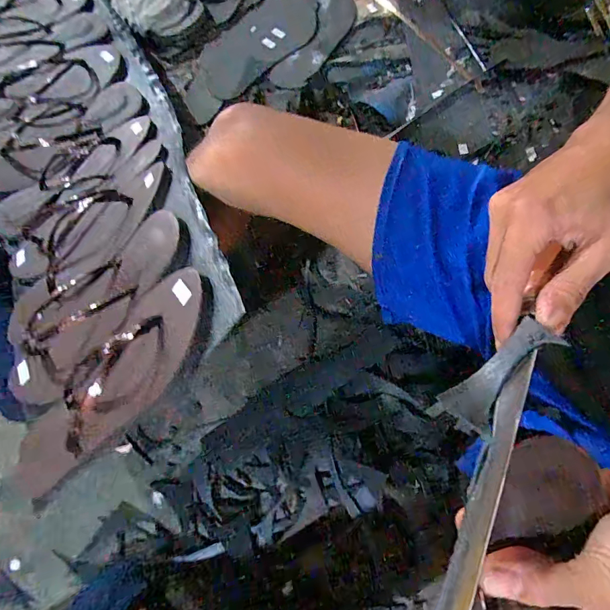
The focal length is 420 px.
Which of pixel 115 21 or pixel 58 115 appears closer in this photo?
pixel 58 115

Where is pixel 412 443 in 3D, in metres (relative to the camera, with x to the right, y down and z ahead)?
(0.128, 0.161, 0.491)

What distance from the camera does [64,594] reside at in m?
0.515

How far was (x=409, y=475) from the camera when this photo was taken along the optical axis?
485 mm

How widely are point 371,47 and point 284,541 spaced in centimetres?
72.8

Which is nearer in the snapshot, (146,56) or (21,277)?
(21,277)

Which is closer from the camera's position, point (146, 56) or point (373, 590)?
point (373, 590)

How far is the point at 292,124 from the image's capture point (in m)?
0.412

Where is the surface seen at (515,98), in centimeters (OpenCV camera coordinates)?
(32.7, -32.1, 59.7)

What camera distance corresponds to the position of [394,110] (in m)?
0.640

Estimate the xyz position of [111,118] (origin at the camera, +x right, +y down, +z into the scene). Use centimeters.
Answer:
(-26.2, -25.9, 59.8)

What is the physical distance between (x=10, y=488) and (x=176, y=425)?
0.214 m

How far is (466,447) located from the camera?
0.470 m

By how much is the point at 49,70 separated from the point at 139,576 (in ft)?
2.181

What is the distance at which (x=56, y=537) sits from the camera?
1.768 ft

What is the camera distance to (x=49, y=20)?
664 millimetres

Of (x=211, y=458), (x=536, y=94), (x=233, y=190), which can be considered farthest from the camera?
(x=536, y=94)

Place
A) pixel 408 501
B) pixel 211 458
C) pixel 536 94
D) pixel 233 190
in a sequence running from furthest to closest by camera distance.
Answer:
pixel 536 94 > pixel 211 458 > pixel 408 501 > pixel 233 190

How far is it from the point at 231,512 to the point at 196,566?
59mm

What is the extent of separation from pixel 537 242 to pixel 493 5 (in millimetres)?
752

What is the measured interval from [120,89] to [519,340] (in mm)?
636

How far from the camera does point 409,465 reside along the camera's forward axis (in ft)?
1.598

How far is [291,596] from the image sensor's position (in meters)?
0.472
